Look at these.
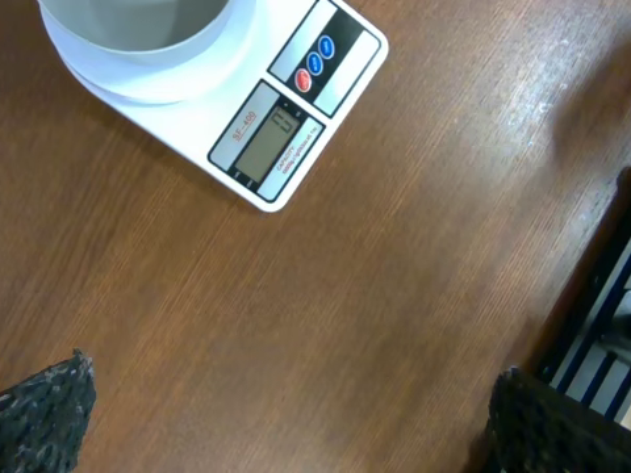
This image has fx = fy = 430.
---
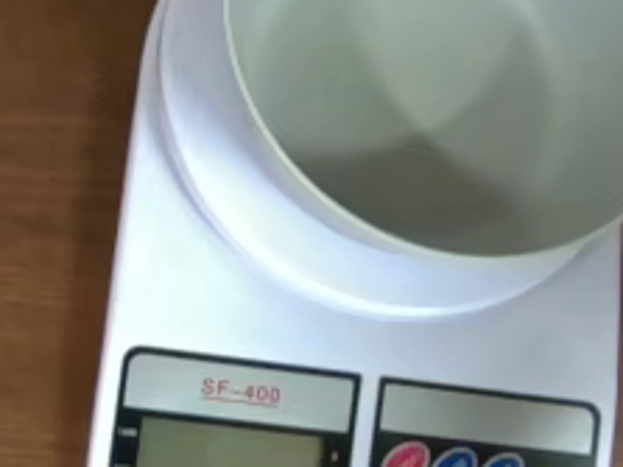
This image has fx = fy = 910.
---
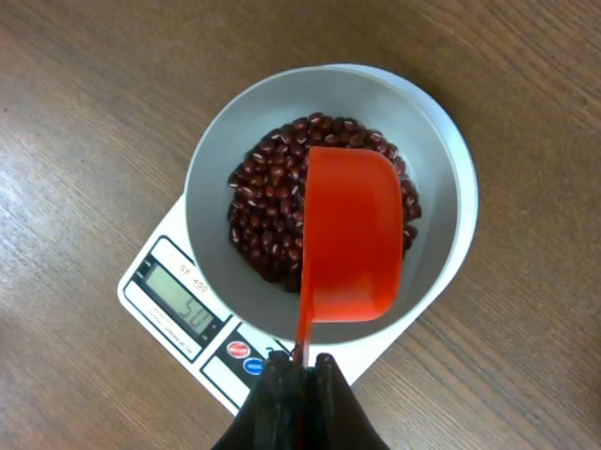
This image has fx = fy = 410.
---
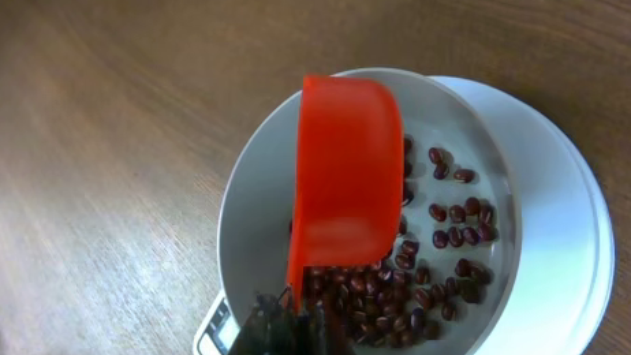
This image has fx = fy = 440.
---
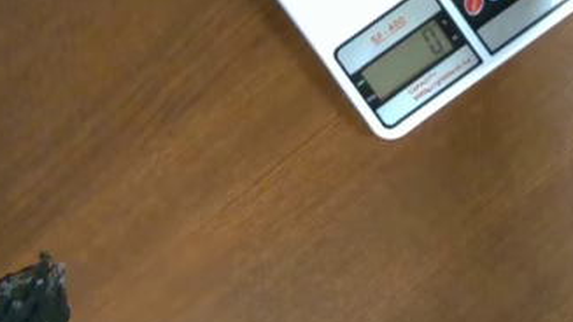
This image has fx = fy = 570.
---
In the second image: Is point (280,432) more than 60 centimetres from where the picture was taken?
nope

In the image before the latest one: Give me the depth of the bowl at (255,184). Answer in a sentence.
From the lens, the bowl at (255,184) is about 20.1 centimetres away.

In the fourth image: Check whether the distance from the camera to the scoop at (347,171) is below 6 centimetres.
nope

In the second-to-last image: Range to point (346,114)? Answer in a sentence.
The image puts point (346,114) at a depth of 11.0 centimetres.

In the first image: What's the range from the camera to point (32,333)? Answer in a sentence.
The range from the camera to point (32,333) is 29.4 centimetres.

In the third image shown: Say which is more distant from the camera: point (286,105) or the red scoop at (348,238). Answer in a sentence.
Comparing the red scoop at (348,238) and point (286,105), the more distant object is point (286,105).

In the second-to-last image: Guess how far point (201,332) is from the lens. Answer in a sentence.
The range from the camera to point (201,332) is 27.6 centimetres.

